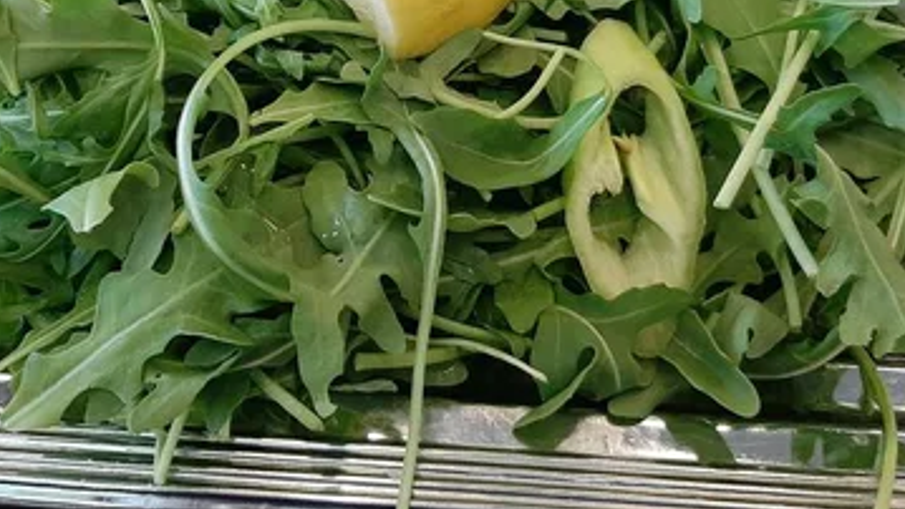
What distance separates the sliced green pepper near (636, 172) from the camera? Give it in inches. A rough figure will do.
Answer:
17 in
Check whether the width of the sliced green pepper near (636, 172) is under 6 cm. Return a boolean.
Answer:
True
